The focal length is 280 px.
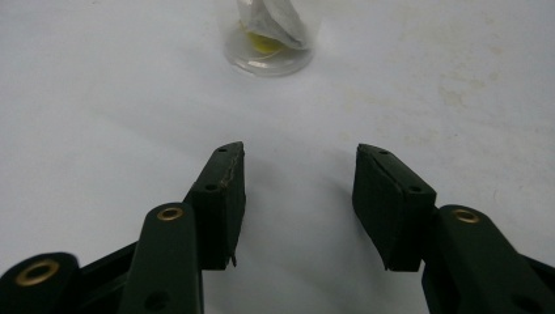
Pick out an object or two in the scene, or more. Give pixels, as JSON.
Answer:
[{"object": "small clear cup", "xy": [267, 34]}]

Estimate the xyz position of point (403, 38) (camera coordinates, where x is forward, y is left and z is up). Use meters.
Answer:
(0.159, -0.072, 0.067)

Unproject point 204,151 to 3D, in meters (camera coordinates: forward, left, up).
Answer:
(0.119, 0.030, 0.003)

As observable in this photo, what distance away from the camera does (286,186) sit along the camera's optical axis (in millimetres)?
112

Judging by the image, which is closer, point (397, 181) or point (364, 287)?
point (397, 181)

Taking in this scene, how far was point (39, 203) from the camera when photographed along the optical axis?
10.7 centimetres

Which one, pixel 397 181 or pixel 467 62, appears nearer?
pixel 397 181

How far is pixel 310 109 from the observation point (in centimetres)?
13.2

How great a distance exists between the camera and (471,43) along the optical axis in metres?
0.158

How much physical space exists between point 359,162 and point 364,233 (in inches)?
1.11

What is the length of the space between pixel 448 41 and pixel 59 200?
0.204 metres

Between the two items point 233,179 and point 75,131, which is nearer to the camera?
point 233,179

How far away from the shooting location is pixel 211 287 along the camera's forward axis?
0.306 ft

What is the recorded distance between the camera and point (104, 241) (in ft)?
0.329

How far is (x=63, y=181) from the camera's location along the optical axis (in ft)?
0.366

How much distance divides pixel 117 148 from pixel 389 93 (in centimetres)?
12.6

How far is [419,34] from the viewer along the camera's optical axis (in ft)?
0.529
